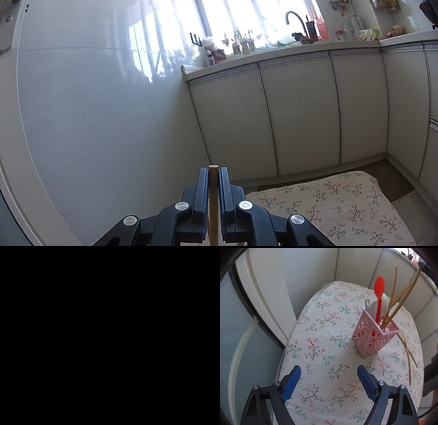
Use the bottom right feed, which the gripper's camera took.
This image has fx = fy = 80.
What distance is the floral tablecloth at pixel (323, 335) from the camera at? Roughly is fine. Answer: Approx. 9 in.
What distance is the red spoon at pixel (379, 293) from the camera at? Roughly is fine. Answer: Approx. 5 in.
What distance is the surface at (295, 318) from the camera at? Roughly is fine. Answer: Approx. 8 in.
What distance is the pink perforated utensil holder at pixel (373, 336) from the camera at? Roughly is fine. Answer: Approx. 6 in.
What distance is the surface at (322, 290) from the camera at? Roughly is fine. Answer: Approx. 17 in.
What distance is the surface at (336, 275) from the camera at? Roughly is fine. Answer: Approx. 28 in.
